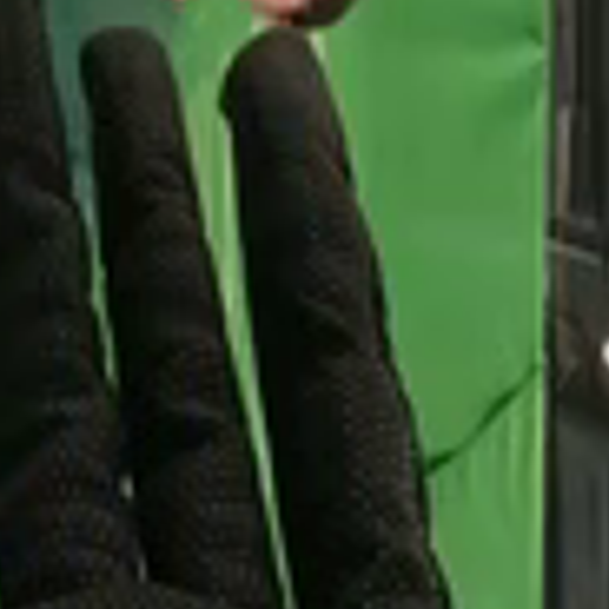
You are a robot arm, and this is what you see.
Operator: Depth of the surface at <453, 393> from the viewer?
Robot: 1.55 m
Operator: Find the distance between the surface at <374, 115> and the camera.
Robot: 1.50 m
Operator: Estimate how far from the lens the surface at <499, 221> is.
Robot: 1.57 m
